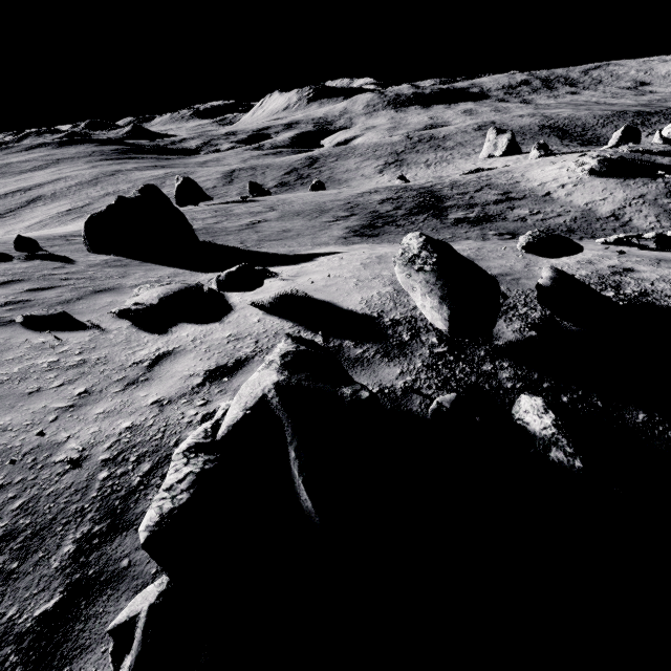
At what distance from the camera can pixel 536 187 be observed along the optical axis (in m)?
24.1

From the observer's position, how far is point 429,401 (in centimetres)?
319

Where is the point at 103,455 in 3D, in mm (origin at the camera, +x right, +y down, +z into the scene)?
(-1943, 1004, 2807)

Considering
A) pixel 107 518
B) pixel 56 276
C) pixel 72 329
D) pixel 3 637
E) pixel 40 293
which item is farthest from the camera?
pixel 56 276

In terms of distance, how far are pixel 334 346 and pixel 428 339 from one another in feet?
3.90

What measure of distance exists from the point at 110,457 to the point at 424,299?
11.6 feet

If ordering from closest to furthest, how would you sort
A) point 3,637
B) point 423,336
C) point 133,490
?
1. point 3,637
2. point 133,490
3. point 423,336

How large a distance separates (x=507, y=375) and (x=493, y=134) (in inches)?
2730

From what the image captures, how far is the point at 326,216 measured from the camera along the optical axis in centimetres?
1850

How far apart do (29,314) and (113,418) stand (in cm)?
364

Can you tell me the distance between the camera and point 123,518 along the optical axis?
2340mm

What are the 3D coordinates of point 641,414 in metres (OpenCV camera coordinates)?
(2.84, 0.74, 3.12)

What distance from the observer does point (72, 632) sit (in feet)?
5.95

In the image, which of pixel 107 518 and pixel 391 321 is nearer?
pixel 107 518

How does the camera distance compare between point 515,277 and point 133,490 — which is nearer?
point 133,490

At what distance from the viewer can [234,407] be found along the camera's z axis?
242 cm

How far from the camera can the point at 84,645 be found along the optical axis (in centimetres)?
177

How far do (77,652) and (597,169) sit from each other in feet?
107

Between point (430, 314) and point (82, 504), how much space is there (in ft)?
12.0

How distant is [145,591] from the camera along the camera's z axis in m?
1.73

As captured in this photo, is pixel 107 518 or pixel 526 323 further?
pixel 526 323

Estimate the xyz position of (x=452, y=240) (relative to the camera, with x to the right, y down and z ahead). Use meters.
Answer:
(4.76, -3.86, 13.66)

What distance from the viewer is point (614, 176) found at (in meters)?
23.5
